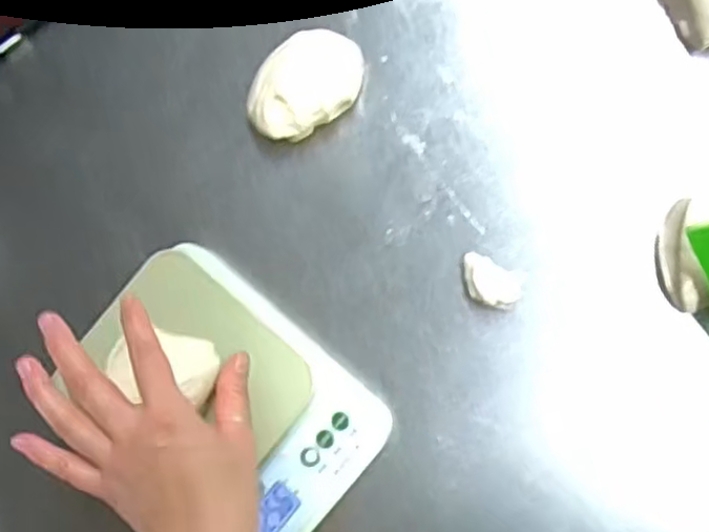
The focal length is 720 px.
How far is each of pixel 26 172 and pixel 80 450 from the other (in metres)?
0.27

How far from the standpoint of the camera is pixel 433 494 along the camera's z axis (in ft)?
1.52

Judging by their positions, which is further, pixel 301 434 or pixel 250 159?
pixel 250 159

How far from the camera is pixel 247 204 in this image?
0.51m

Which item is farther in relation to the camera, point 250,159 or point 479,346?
point 250,159

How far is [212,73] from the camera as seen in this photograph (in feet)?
1.72

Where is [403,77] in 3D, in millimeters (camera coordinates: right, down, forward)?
(34, -130, 493)

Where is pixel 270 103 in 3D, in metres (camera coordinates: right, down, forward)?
(-0.055, -0.106, 0.473)

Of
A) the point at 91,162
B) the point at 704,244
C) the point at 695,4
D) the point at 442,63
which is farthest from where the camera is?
the point at 91,162

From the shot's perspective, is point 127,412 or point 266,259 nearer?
point 127,412

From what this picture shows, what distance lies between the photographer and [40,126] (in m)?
0.56

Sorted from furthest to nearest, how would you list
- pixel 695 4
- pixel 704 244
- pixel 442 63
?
pixel 442 63 > pixel 695 4 > pixel 704 244

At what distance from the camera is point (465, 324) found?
0.46m

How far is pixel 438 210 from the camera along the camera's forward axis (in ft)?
1.56

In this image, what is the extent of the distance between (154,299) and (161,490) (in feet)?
0.41

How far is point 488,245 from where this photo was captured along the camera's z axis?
1.533 feet

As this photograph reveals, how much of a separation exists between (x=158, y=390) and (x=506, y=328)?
21.6 centimetres

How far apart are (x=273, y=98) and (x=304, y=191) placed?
0.217ft

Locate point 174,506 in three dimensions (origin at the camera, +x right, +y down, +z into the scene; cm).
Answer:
(-9.4, 12.6, 38.0)

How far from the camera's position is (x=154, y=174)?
0.54 m

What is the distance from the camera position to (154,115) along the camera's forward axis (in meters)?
0.54

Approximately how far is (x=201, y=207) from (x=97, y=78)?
0.449 ft

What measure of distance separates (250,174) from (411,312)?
149mm
